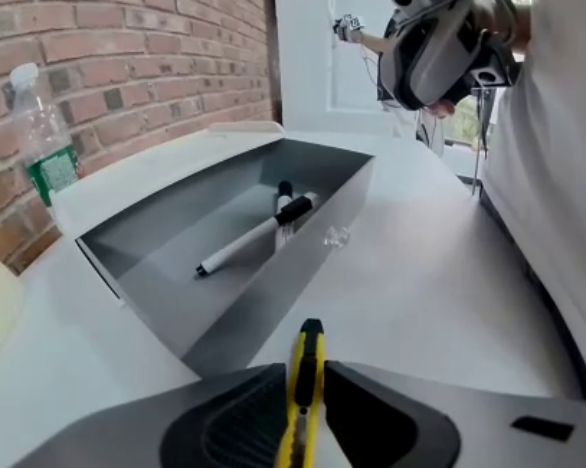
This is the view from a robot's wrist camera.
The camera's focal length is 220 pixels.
[request] The grey box seen at (147, 259) is less than 76 mm from camera, true? Write 1 for yes and 0 for no.
[reply] 0
[request] Is the yellow utility knife seen at (298, 428) out past 200 mm from the camera? Write 1 for yes and 0 for no.
[reply] 0
[request] what is the distance from camera to the surface at (219, 104) minus the distance to the surface at (200, 69)
[reply] 126 mm
[request] Please tell me the depth of the surface at (439, 75) as seen from the camera.
[reply] 115 mm
[request] Nearer to camera: the surface at (403, 102), or the surface at (205, 77)?
[reply] the surface at (403, 102)
